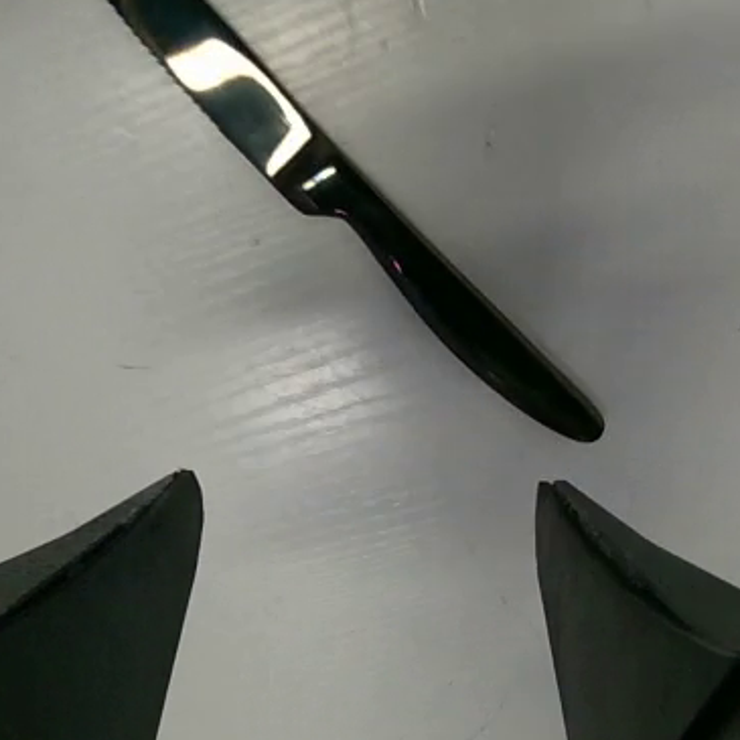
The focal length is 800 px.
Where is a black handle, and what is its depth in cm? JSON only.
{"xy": [447, 301], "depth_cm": 21.9}
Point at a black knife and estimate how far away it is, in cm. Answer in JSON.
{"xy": [185, 33], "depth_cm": 19.8}
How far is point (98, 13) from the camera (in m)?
0.198
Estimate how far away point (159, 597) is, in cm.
12.3
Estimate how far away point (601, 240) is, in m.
0.216
